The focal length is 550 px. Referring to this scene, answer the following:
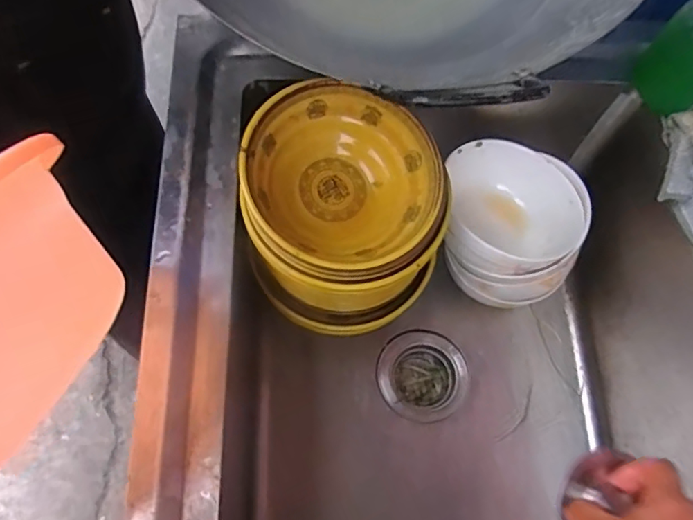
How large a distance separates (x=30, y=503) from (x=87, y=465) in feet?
0.41

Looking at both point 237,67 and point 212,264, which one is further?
point 237,67

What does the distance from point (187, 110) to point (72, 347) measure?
0.30 metres

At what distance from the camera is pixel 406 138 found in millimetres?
508

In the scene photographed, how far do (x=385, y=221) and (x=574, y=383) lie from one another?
356mm

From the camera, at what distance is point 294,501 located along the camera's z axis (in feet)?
1.99

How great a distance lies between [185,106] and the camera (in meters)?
0.51

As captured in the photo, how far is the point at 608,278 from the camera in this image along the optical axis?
65.4 centimetres

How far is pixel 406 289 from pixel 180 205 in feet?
0.77

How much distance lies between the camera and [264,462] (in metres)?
0.62

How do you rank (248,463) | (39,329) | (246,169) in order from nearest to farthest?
1. (39,329)
2. (246,169)
3. (248,463)

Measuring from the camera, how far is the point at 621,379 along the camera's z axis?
2.022 feet

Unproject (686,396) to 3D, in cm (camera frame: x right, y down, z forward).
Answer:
(31.6, 12.7, 51.9)

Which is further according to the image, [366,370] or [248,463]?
[366,370]

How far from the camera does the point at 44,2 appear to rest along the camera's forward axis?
1.513 feet

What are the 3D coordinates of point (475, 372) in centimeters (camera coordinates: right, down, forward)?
(16.0, 13.9, 68.4)

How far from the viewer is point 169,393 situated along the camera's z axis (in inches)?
16.43

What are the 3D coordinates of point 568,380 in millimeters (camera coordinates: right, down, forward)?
(272, 148, 683)

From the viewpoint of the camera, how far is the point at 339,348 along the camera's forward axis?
681 millimetres

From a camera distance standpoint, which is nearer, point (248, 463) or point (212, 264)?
point (212, 264)

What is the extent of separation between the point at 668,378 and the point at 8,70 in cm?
68.6

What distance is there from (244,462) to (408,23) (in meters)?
0.50

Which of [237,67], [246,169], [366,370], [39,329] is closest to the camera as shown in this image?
[39,329]
